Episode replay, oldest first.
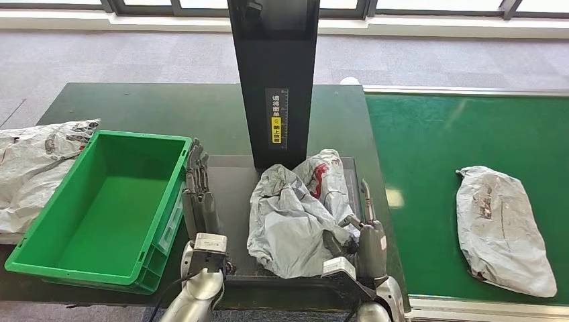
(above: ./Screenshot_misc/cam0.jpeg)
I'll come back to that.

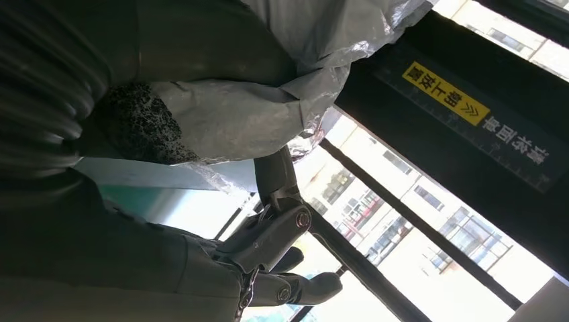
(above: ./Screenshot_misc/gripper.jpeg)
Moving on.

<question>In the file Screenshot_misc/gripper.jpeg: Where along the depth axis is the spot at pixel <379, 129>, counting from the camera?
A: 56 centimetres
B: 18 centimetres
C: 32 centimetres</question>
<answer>C: 32 centimetres</answer>
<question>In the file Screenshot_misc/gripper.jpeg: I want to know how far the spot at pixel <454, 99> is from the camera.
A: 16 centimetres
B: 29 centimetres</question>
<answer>B: 29 centimetres</answer>
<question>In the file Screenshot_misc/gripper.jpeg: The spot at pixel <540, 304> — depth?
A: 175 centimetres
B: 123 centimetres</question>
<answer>A: 175 centimetres</answer>
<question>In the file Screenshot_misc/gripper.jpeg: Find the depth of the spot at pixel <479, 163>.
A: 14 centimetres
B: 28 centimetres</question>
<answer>B: 28 centimetres</answer>
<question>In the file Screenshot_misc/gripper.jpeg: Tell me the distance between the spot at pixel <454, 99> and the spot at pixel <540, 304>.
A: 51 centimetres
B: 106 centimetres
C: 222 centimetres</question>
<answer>C: 222 centimetres</answer>
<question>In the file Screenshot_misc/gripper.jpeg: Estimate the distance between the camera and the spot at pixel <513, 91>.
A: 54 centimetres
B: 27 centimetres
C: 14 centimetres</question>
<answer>B: 27 centimetres</answer>
